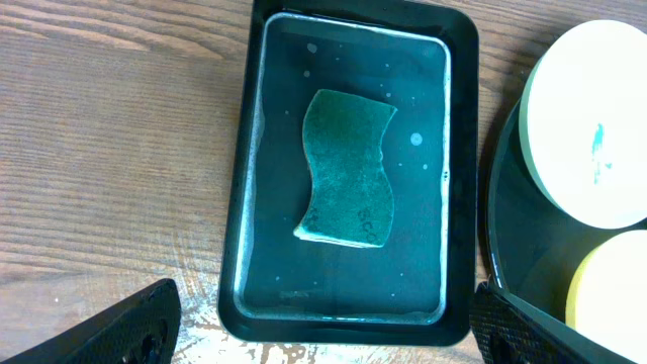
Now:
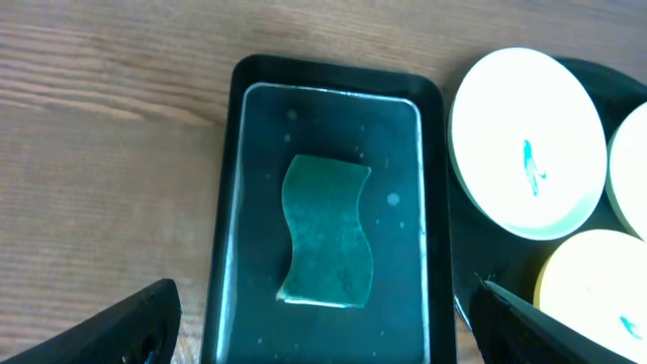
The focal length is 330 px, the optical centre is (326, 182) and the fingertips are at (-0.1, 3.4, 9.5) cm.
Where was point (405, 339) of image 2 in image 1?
[423, 282]
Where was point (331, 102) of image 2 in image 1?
[355, 37]
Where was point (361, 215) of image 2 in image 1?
[384, 156]
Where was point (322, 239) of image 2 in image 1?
[343, 177]
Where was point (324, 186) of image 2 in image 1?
[346, 123]
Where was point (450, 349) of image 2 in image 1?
[465, 300]
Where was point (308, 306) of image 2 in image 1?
[327, 244]
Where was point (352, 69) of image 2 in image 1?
[381, 0]
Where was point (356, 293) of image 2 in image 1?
[376, 234]
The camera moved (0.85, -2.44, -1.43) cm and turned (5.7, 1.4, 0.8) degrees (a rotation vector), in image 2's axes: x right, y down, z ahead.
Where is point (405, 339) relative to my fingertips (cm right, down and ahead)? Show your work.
In image 1: (423, 282)
Lens distortion: small
With the camera's turn undone = (423, 282) rotated by (-5.7, -1.4, -0.8) degrees = (419, 317)
Parallax in y = 317 − 339 = -22 px
Pixels from centre = 317 − 182 = 135 px
Depth = (focal length × move down − pixels from centre × move ahead) / parallax = (330 × (-2.44) − 135 × (-1.43)) / (-22) = (-805.2 − (-193.05)) / (-22) = -612.15 / (-22) = 27.8 cm
Right of the camera = (x − centre x) × depth / focal length = (405 − 326) × 27.8 / 330 = 6.7 cm
Down from the camera = (y − centre y) × depth / focal length = (339 − 182) × 27.8 / 330 = 13.2 cm
Offset = (right, down, depth) − fingertips = (6.7, 13.2, 27.8) − (-0.1, 3.4, 9.5) = (6.8, 9.8, 18.3) cm
Between the fingers? no
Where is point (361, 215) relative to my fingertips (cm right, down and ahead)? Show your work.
In image 1: (384, 156)
Lens distortion: small
With the camera's turn undone = (384, 156) rotated by (-5.7, -1.4, -0.8) degrees = (375, 188)
Parallax in y = 188 − 215 = -27 px
Pixels from centre = 188 − 182 = 6 px
Depth = (focal length × move down − pixels from centre × move ahead) / parallax = (330 × (-2.44) − 6 × (-1.43)) / (-27) = (-805.2 − (-8.58)) / (-27) = -796.62 / (-27) = 29.5 cm
Right of the camera = (x − centre x) × depth / focal length = (361 − 326) × 29.5 / 330 = 3.1 cm
Down from the camera = (y − centre y) × depth / focal length = (215 − 182) × 29.5 / 330 = 3.0 cm
Offset = (right, down, depth) − fingertips = (3.1, 3.0, 29.5) − (-0.1, 3.4, 9.5) = (3.2, -0.4, 20.0) cm
Between the fingers? no
